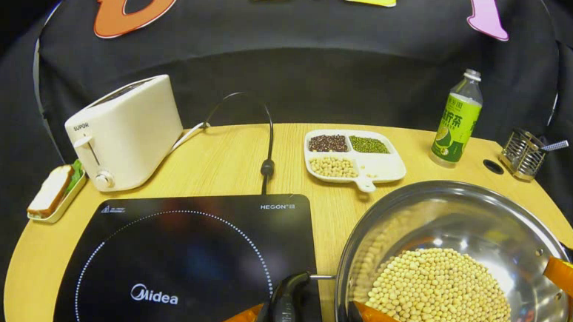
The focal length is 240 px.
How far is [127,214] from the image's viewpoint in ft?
0.737

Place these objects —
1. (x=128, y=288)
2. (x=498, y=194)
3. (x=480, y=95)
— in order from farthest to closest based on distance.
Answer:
(x=480, y=95), (x=498, y=194), (x=128, y=288)

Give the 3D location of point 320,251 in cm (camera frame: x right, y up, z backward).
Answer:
(3.1, -9.8, -20.9)

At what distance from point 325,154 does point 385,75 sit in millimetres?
360

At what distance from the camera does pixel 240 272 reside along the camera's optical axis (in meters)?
0.169

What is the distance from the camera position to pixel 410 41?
1.535 feet

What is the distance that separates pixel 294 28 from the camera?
1.600 feet

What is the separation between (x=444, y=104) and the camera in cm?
51.5

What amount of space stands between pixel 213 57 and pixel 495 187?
66.8cm

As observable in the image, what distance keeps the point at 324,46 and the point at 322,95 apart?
147mm

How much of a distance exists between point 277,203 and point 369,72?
481 mm

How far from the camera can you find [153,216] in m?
0.224

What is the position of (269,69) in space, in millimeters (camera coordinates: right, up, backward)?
(-48, 259, -544)

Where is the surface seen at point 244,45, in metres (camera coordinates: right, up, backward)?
(-0.108, 0.324, -0.507)

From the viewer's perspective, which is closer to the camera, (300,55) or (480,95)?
(480,95)

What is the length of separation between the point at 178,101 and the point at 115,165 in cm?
33.8

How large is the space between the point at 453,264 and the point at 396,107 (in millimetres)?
500

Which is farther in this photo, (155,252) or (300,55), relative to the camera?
(300,55)

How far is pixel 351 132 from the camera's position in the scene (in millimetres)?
417

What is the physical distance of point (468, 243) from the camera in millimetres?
192

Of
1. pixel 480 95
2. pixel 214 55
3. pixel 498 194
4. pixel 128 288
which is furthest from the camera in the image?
pixel 214 55

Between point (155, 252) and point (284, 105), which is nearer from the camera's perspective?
point (155, 252)

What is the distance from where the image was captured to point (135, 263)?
167mm
